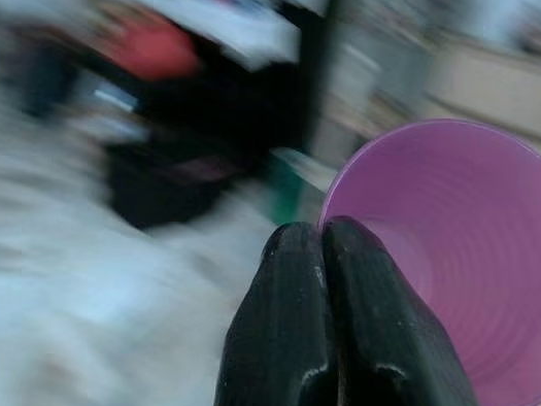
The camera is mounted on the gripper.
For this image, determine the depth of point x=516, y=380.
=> I'd estimate 11 cm.
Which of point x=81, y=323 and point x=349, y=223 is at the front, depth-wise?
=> That's point x=349, y=223.
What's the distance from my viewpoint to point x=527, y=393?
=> I'd estimate 10 cm.
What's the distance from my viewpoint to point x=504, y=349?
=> Looks like 12 cm.
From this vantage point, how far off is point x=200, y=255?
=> Somewhere near 31 cm.
